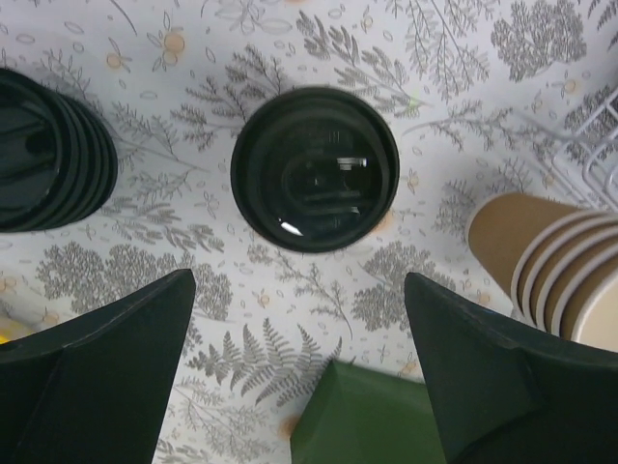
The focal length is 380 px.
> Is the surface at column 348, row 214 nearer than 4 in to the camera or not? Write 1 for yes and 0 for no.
0
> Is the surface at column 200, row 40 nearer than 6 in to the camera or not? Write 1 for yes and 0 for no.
0
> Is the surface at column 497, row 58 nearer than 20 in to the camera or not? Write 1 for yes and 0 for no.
1
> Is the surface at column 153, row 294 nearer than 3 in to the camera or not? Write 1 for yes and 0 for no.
0
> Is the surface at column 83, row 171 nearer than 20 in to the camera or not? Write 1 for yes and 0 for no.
1
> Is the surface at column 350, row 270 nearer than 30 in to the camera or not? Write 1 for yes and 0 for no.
1
